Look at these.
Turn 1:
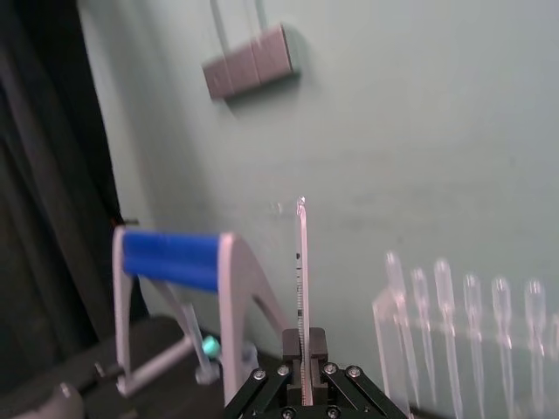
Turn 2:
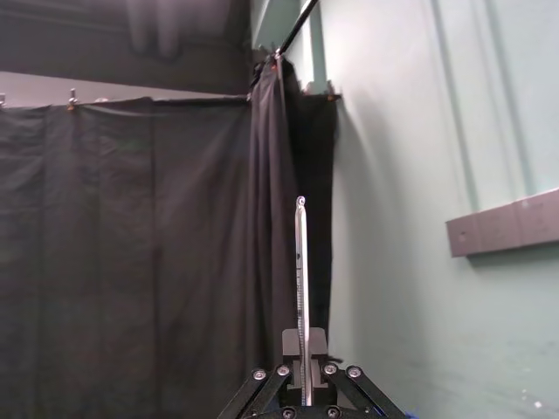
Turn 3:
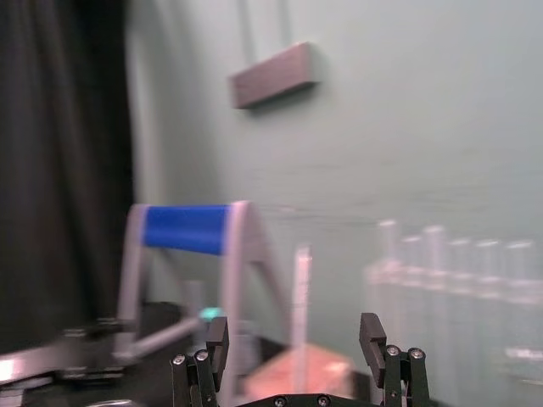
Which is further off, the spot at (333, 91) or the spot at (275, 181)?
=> The spot at (275, 181)
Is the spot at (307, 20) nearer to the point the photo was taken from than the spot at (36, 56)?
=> Yes
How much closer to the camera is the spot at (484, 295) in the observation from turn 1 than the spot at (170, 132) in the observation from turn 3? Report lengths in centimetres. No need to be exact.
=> 63 centimetres
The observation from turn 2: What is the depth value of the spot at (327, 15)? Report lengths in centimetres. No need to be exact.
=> 151 centimetres
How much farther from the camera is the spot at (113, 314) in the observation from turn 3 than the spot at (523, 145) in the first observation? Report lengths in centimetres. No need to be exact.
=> 46 centimetres
